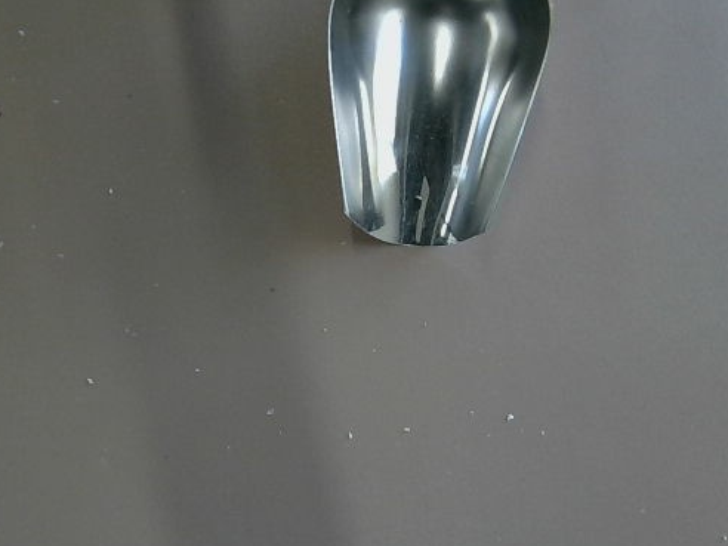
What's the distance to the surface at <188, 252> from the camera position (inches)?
13.6 in.
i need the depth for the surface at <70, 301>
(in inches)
13.8 in.
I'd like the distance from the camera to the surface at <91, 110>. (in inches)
13.5 in.
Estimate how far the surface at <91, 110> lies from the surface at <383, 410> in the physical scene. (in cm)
21.4 cm.
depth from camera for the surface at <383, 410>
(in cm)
34.9 cm.
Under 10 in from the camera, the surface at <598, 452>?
Nope.
